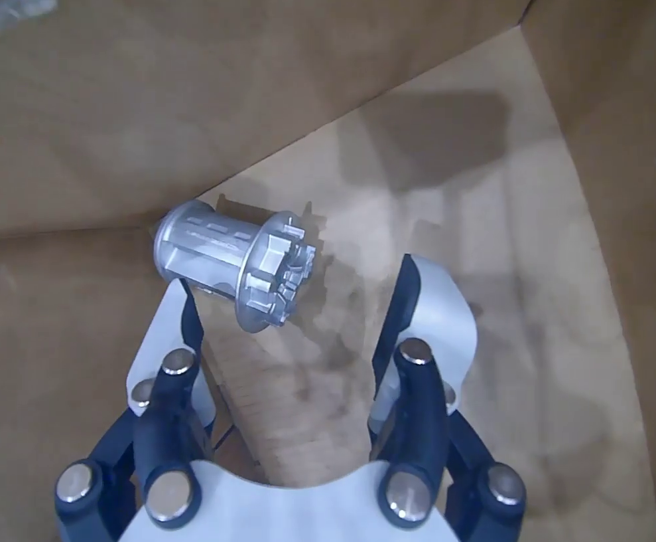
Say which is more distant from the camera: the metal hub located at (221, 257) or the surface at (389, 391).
The metal hub located at (221, 257).
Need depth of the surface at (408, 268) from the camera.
108 millimetres.
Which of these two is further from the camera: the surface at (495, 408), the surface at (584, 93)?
The surface at (495, 408).
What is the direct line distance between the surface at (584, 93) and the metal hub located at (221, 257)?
169 millimetres.
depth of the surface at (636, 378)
151 millimetres.
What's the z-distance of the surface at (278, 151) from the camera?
179 millimetres.
